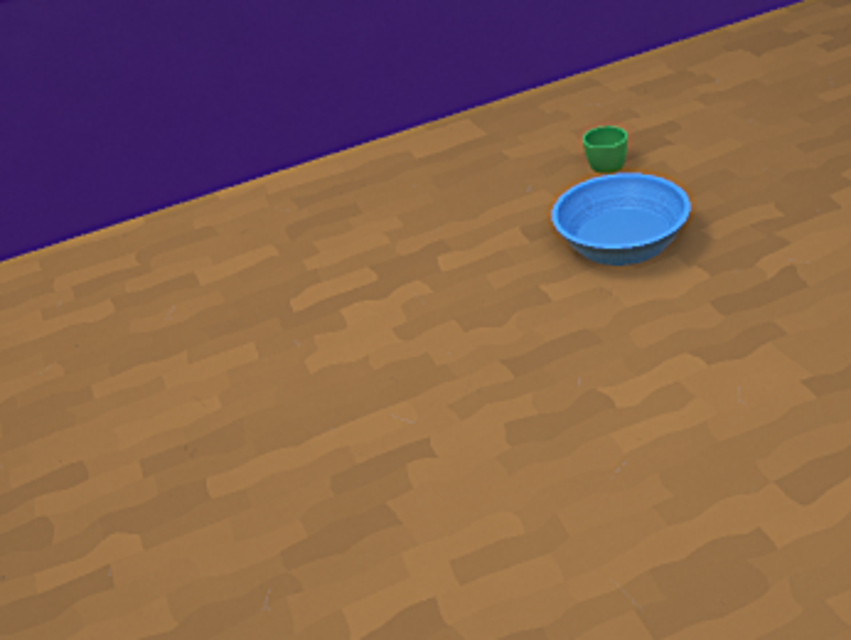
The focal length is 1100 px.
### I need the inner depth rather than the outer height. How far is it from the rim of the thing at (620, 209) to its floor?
28 mm

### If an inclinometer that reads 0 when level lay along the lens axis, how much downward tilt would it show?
37 degrees

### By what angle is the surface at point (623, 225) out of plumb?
90 degrees

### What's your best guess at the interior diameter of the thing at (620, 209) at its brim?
117 mm

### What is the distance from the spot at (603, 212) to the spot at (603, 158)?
78 mm

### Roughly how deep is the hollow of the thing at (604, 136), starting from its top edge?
26 mm

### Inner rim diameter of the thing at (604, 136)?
41 mm

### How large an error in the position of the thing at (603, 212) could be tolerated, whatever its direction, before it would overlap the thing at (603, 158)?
52 mm

